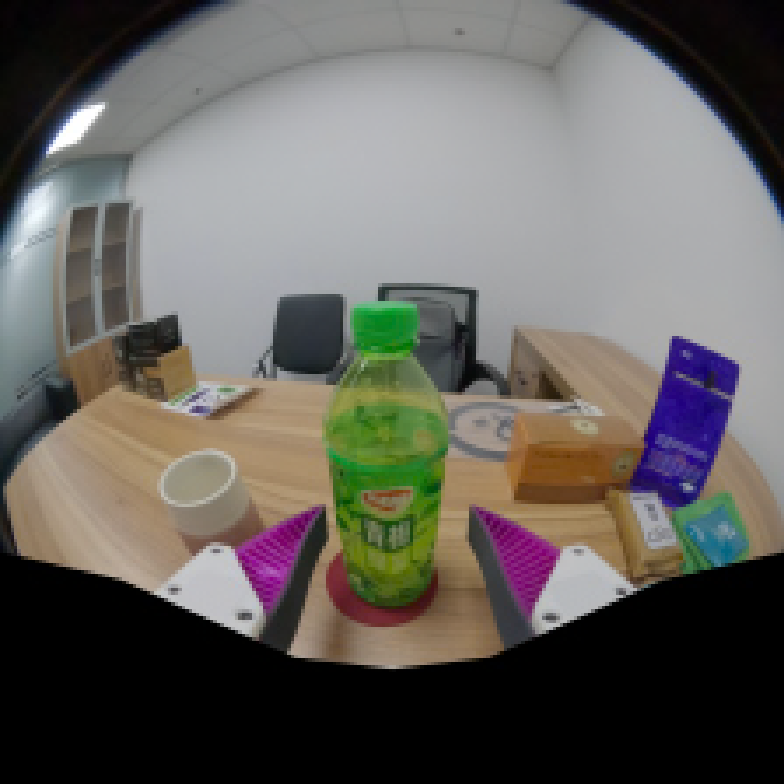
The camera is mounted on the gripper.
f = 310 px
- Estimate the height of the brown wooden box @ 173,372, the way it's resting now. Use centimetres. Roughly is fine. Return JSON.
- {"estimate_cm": 9}
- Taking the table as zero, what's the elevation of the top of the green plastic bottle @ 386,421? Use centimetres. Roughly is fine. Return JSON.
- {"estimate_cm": 20}
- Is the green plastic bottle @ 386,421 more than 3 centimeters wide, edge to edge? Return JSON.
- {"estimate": true}
